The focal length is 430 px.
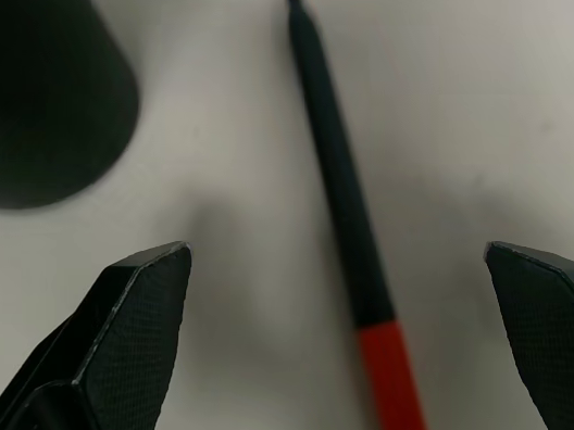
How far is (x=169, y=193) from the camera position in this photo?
0.12 m

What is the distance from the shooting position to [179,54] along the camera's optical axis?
124 mm

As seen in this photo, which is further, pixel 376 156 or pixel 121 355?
pixel 376 156

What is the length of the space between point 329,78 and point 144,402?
0.293 ft

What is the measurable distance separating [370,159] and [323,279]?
3.4cm

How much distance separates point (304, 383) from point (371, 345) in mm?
18

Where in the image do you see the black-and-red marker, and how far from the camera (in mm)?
(345,228), 105 mm

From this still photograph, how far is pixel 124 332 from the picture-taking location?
6.7 cm

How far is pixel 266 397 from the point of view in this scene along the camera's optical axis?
9.8 centimetres

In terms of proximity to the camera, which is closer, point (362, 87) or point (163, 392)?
point (163, 392)

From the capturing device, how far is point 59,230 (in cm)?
11.7

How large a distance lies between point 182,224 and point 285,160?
32 millimetres

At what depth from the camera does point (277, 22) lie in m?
0.12

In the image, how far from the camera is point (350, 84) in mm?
117

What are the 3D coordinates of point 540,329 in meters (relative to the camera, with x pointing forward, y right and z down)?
(0.076, 0.046, 0.021)

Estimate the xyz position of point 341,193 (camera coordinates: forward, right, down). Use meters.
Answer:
(0.107, 0.014, -0.005)

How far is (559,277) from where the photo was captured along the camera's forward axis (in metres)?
0.07
